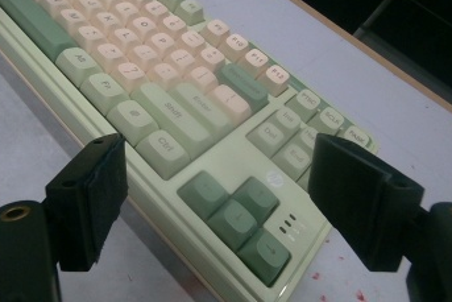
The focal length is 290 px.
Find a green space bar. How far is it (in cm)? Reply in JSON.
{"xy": [23, 8], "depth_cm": 16.8}
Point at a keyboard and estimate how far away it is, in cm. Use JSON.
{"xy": [139, 67], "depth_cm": 17.3}
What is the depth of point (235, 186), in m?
0.14
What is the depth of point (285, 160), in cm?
16.0
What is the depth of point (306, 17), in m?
0.39
